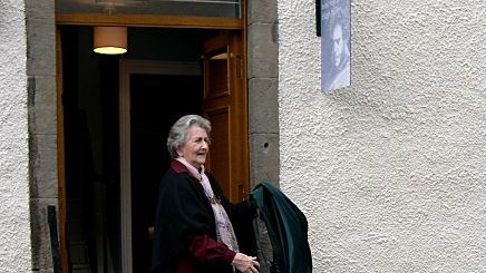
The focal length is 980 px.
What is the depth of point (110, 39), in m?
7.148
